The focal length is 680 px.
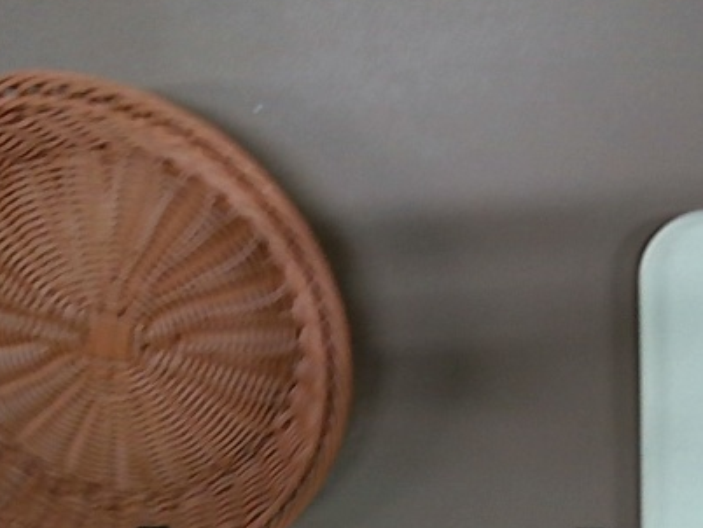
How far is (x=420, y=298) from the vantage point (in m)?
0.401

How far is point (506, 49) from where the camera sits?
1.200 feet

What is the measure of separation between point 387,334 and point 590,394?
0.130 meters

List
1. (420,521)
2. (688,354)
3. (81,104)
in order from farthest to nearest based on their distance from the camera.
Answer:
(420,521) → (688,354) → (81,104)

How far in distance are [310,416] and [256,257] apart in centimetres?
9.5

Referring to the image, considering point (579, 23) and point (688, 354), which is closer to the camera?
point (579, 23)

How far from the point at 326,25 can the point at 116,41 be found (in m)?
0.116

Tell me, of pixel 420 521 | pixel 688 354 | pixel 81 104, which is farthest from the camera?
pixel 420 521

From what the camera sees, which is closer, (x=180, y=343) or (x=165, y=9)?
(x=165, y=9)

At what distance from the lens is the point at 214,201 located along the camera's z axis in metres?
0.394

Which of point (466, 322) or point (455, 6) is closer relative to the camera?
point (455, 6)

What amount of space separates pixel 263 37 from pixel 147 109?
0.263ft

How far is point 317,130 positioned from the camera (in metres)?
0.389

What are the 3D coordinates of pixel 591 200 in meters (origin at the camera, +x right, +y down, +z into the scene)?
(0.136, -0.036, 0.375)

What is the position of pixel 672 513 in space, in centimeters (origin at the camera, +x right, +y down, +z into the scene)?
(20.7, 16.1, 40.7)

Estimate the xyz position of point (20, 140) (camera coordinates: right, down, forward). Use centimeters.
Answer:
(-17.5, -6.4, 38.9)

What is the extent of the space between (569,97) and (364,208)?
0.129 metres

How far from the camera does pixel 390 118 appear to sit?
38.2cm

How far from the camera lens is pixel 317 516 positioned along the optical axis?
17.48 inches

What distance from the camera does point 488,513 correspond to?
0.427 metres

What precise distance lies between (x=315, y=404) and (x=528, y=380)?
132 millimetres

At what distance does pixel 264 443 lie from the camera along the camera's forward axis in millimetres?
422

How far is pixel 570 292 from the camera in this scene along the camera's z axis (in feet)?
1.271
